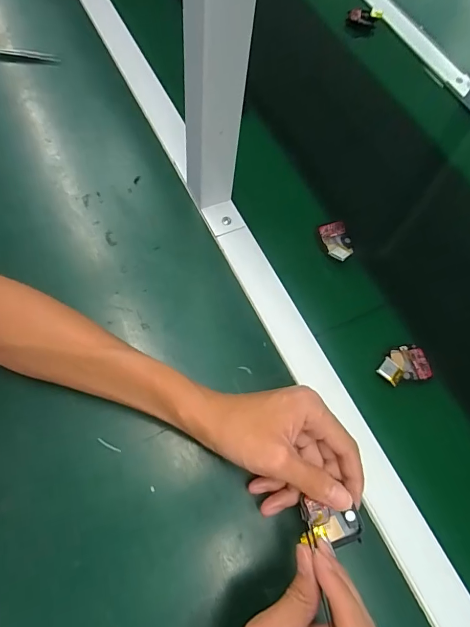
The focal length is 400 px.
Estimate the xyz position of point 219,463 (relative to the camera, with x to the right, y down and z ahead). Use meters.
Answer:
(-0.013, 0.131, 0.346)

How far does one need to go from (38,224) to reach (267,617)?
0.408 meters

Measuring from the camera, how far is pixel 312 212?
1.495 feet

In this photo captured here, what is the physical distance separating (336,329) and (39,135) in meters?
0.410

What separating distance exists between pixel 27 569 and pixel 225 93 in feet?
1.362

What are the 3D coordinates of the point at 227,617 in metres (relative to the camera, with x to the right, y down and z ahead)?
(-0.006, 0.235, 0.306)

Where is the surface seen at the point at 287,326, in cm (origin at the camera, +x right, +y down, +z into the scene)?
(5.4, 1.3, 40.4)

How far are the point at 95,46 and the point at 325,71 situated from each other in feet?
1.173

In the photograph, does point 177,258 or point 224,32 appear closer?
point 224,32

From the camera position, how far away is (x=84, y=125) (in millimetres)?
477

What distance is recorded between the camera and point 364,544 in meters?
0.333

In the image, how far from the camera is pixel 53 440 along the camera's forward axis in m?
0.333

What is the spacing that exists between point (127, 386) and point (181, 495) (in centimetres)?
10.5

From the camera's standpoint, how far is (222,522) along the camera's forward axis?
0.330 metres

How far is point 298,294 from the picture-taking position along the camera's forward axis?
428mm

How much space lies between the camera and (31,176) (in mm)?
447

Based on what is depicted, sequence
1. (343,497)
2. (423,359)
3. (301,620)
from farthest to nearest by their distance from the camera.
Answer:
(423,359), (343,497), (301,620)

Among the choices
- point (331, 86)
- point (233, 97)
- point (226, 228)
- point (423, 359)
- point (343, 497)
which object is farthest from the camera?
point (331, 86)

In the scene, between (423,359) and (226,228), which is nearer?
(423,359)

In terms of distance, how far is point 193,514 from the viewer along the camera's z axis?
0.329m

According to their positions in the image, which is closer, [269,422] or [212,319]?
[269,422]

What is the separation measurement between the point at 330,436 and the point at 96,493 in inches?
7.66

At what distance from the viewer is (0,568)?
0.297 meters
